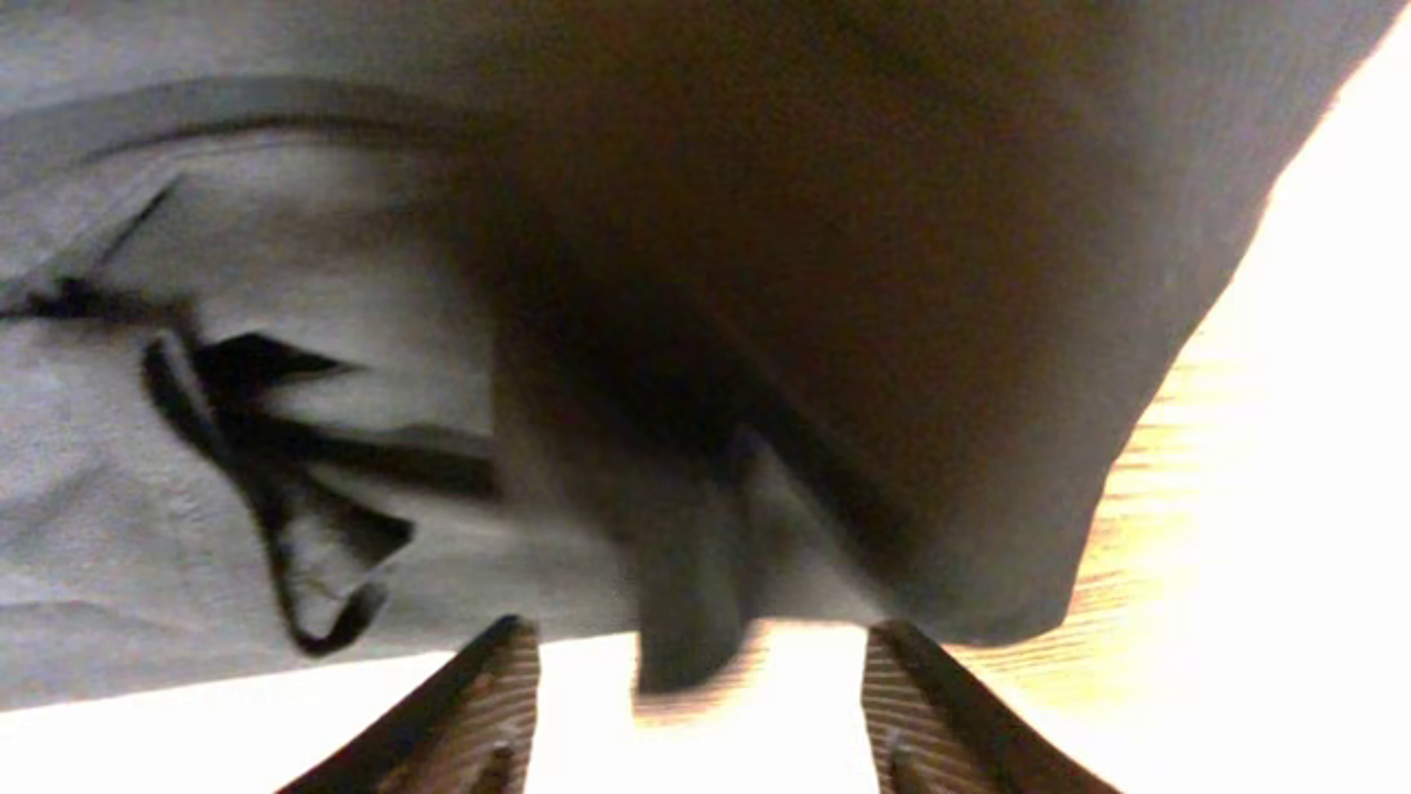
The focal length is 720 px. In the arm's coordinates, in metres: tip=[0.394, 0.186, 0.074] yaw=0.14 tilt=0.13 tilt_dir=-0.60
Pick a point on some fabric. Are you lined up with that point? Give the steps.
Fabric: pixel (741, 276)
Where the gripper would land: (666, 374)
Offset right in the picture ≈ 0.017 m
Offset up in the picture ≈ 0.023 m
Picture right, in the arm's axes = (cos(yaw), sin(yaw)) = (cos(0.14), sin(0.14)) = (0.990, 0.140)
Picture up, in the arm's axes = (-sin(yaw), cos(yaw)) = (-0.140, 0.990)
Move = offset right * picture right + offset up * picture up = 0.017 * (0.990, 0.140) + 0.023 * (-0.140, 0.990) = (0.014, 0.025) m
Goal = tip + move = (0.394, 0.186) + (0.014, 0.025) = (0.408, 0.211) m
Length of the move = sqrt(0.014^2 + 0.025^2) = 0.029 m
Lined up (within 0.02 m)? 0.029 >= 0.02, so no
